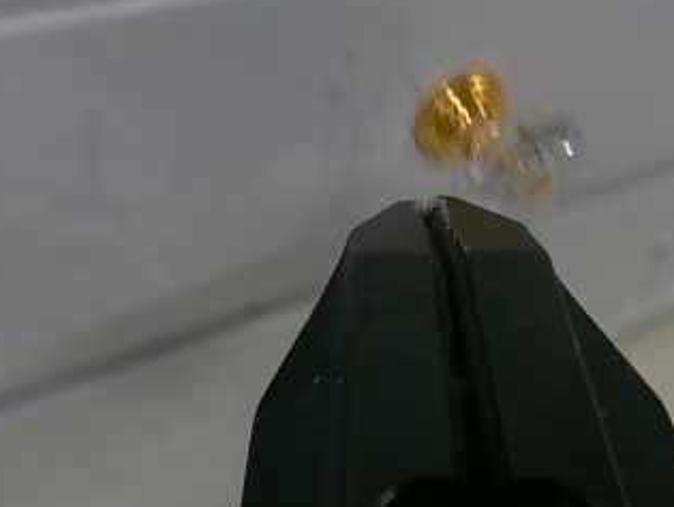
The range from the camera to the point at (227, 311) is 11.2 centimetres.
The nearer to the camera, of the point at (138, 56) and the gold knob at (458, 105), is the point at (138, 56).
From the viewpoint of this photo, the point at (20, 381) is 10.4 centimetres away.
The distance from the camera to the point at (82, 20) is 7.7 centimetres.
